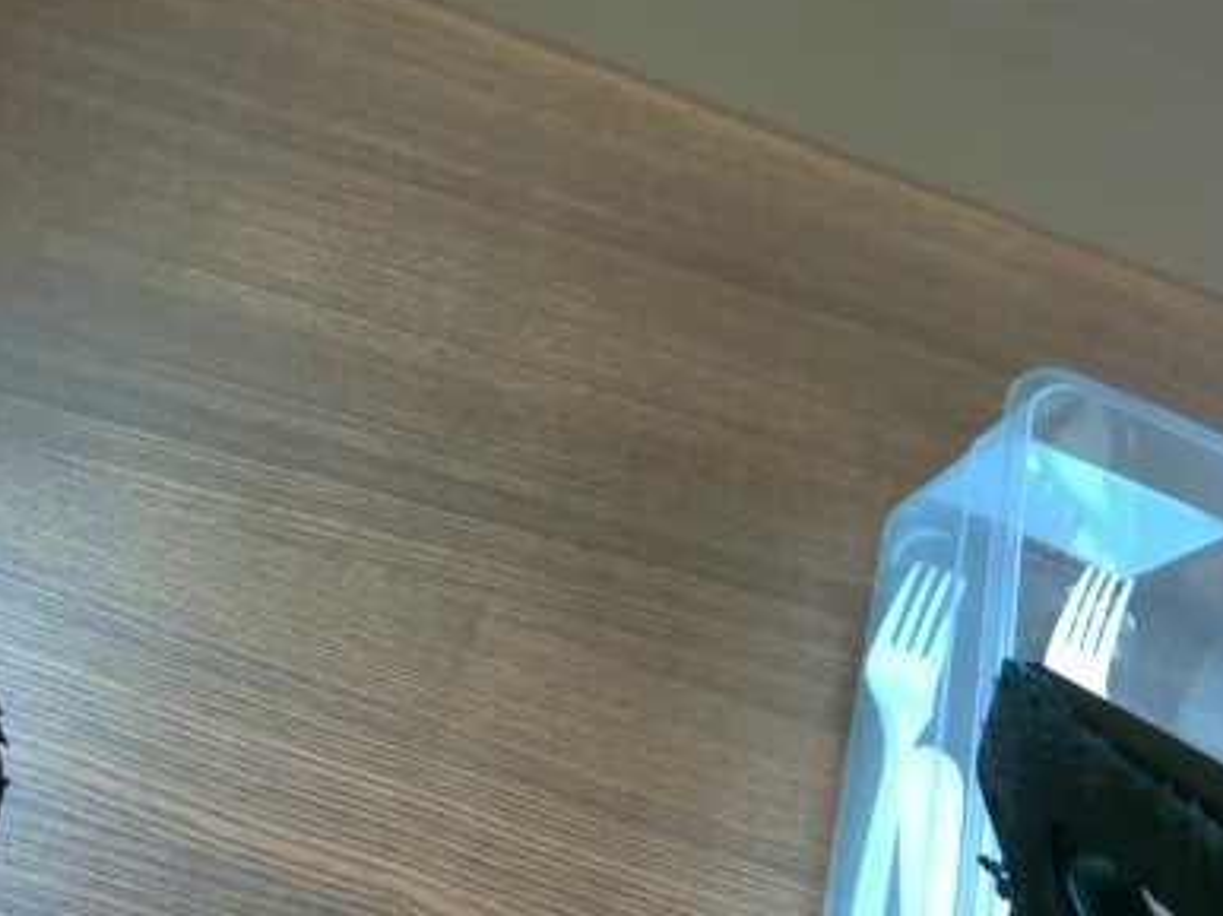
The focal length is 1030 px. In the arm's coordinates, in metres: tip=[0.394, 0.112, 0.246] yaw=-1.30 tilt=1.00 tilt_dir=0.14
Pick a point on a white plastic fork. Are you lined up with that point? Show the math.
White plastic fork: at (1097, 603)
Where the gripper would land, going straight down: (322, 878)
Gap right in the image ≈ 0.303 m
Gap up in the image ≈ 0.103 m
Image right, in the arm's axes = (cos(yaw), sin(yaw)) = (cos(-1.30), sin(-1.30)) = (0.267, -0.964)
Image up, in the arm's axes = (-sin(yaw), cos(yaw)) = (0.964, 0.267)
Move = gap right × image right + gap up × image up = 0.303 × (0.267, -0.964) + 0.103 × (0.964, 0.267) = (0.180, -0.265) m
New position = tip + move = (0.394, 0.112) + (0.180, -0.265) = (0.574, -0.153) m
Length of the move = √(0.180² + (-0.265)²) = 0.320 m
Lined up (within 0.02 m)? 0.320 ≥ 0.02, so no
